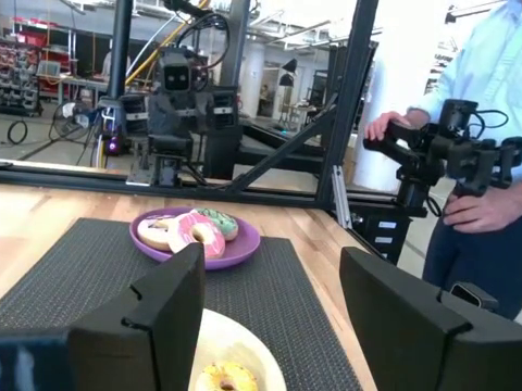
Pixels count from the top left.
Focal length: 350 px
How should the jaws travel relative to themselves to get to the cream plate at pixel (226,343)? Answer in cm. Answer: Roughly 2.7 centimetres left, 17.2 centimetres down and 15.3 centimetres forward.
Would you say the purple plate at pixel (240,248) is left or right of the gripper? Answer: Left, that's it.
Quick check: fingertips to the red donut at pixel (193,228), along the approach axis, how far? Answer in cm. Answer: Close to 32.7 centimetres.
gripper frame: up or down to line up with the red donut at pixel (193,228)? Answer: In the gripper's own frame, the vertical direction toward the red donut at pixel (193,228) is down.
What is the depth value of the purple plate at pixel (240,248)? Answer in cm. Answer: 47.3 centimetres from the camera.
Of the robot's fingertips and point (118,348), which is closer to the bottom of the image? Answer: Point (118,348) is nearer the bottom of the image than the robot's fingertips.
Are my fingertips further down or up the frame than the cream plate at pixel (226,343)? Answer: In the frame, the fingertips appear further up.
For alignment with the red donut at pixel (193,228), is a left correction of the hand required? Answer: Yes.
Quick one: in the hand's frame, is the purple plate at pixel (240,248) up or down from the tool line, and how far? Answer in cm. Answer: The up/down move of the end effector in its own frame that lines it up with the purple plate at pixel (240,248) is 16.8 centimetres down.
